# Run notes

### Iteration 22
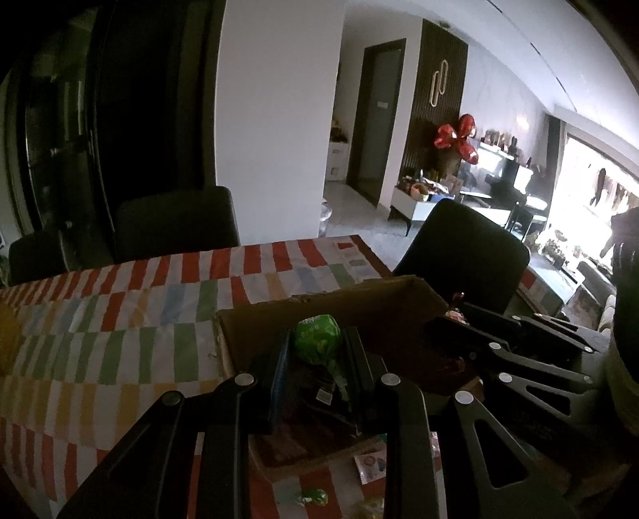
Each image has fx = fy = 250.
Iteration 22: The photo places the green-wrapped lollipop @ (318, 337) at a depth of 11.2 cm.
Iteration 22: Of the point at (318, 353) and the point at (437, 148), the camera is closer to the point at (318, 353).

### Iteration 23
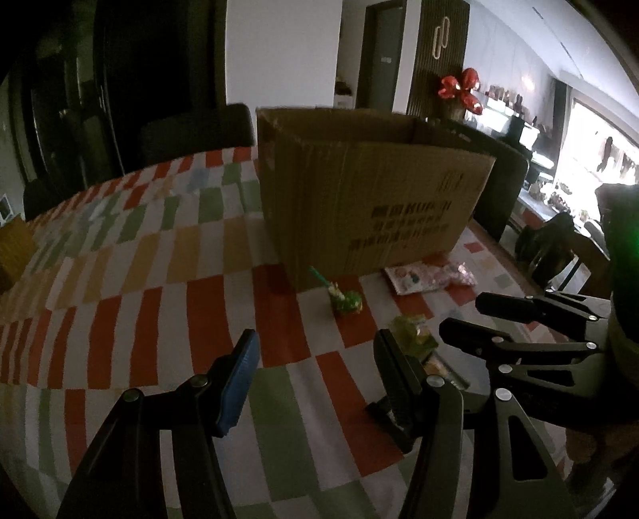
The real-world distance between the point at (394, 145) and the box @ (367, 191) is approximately 4.2 cm.

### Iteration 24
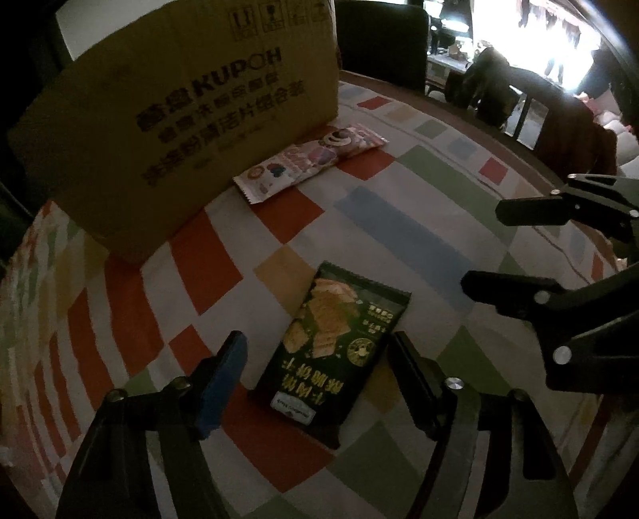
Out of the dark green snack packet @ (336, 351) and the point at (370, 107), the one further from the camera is the point at (370, 107).
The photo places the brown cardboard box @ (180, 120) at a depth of 10.8 cm.
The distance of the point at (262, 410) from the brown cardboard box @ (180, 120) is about 16.9 cm.
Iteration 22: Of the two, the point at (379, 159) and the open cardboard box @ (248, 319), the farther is the point at (379, 159).
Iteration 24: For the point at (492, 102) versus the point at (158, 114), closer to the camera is the point at (158, 114).
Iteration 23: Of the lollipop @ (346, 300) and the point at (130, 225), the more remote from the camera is the point at (130, 225).
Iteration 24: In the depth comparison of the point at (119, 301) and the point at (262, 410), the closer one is the point at (262, 410).
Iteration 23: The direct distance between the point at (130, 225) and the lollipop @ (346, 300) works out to 36.2 cm.
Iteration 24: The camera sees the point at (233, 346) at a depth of 9.9 cm.
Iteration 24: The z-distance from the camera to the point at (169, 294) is 14.4 cm.
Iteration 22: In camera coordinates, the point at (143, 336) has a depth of 33.0 cm.
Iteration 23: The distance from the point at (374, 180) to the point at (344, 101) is 356.1 cm.
